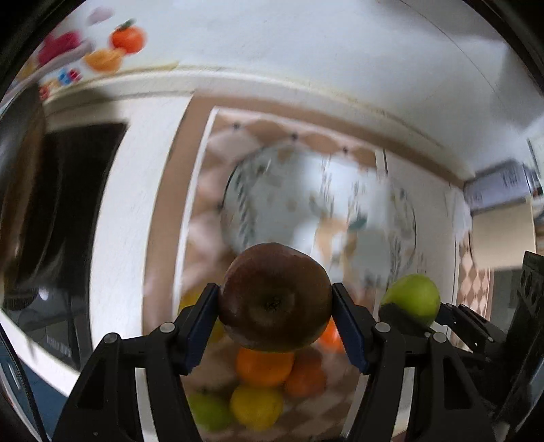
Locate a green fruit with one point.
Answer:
[207,409]

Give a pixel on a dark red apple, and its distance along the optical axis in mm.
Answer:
(275, 301), 97 mm

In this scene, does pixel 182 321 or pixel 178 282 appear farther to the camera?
pixel 178 282

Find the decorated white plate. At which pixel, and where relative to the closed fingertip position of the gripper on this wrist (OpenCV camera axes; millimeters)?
(316,207), offset (55, -64, 130)

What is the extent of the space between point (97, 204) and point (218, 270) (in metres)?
0.192

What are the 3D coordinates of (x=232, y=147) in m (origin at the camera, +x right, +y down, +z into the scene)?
(-0.054, -0.109, 0.255)

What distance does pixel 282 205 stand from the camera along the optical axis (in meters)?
0.251

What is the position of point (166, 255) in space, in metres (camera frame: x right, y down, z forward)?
(-0.127, 0.029, 0.223)

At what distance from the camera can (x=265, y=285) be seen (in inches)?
3.87

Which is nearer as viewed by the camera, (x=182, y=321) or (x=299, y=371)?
(x=182, y=321)

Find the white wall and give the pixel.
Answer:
[306, 44]

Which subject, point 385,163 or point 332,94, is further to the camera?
point 385,163

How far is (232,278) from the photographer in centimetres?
10.3

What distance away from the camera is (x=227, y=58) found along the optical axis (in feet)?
0.670

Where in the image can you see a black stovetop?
(64,217)

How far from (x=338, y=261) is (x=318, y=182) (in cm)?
10.6

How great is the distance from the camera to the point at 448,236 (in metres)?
0.326

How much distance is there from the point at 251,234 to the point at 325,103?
23.0 cm

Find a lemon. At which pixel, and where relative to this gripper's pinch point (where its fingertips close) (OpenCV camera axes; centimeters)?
(256,406), offset (-1.8, 16.1, 4.0)

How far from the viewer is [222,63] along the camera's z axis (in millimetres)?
213

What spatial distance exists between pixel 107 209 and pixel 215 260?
0.167 m

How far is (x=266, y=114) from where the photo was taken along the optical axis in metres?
0.271

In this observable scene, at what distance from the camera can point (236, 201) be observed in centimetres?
22.3
